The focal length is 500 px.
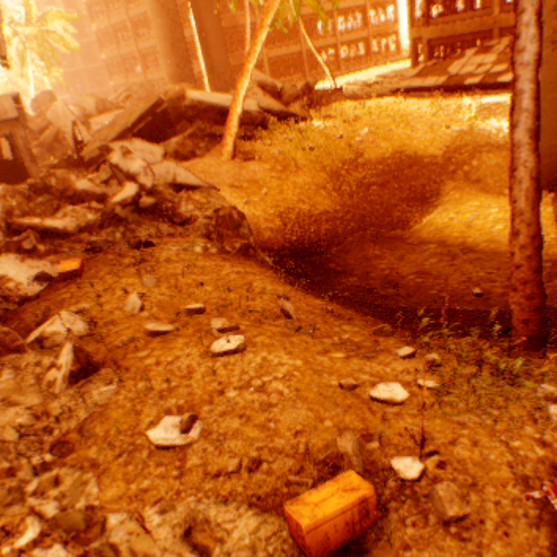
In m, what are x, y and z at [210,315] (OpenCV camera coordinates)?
(-1.08, 0.63, 8.06)

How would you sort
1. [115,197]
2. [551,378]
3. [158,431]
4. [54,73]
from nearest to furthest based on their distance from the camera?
[158,431], [551,378], [115,197], [54,73]

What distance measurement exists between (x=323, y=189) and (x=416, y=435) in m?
13.4

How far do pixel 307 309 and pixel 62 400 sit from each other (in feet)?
13.5

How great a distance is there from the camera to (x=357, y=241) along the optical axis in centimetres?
1553

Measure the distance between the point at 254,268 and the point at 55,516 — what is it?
6.83m

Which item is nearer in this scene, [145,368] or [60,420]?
[60,420]

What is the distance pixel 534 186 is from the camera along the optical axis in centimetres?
679

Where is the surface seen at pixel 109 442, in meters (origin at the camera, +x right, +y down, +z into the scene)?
(-1.92, 1.90, 5.66)

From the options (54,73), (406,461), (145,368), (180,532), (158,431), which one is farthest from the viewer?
(54,73)

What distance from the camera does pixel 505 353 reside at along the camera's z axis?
21.2ft

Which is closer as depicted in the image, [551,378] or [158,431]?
[158,431]

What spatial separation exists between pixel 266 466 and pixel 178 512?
949mm

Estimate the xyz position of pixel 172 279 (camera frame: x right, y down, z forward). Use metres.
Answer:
(-2.00, 0.07, 9.67)

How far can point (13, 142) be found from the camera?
16.8 metres

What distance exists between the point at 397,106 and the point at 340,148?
6.01m

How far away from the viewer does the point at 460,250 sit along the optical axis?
46.4ft

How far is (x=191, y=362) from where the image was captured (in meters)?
6.73

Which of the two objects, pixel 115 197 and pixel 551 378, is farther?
pixel 115 197

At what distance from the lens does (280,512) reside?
4518 millimetres

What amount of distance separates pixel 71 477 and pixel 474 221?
560 inches

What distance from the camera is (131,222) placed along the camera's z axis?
12.2 metres

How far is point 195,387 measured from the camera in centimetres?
621
